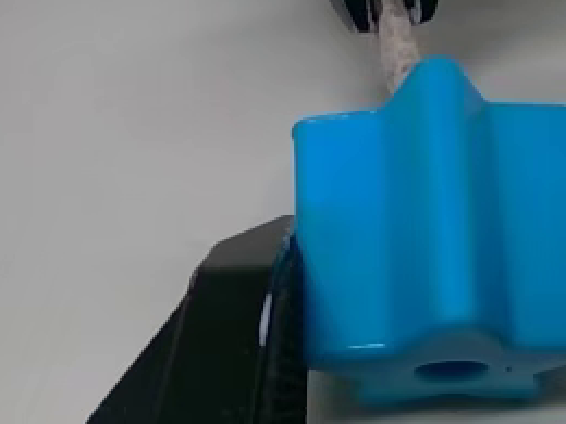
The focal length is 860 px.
Question: Please tell me the depth of the sky blue block at (445,248) as seen from the camera. Answer in centimeters. A rough figure will do. Number only.
Answer: 8

Question: how far is it the sky blue block at (445,248) to the surface at (33,355)
Answer in centimeters. A rough figure will do. Number only.
Answer: 5

Question: In three-dimensional space, how far apart are the surface at (366,114) and the surface at (199,29) in centimeters? A rough figure will do. Number only.
Answer: 4

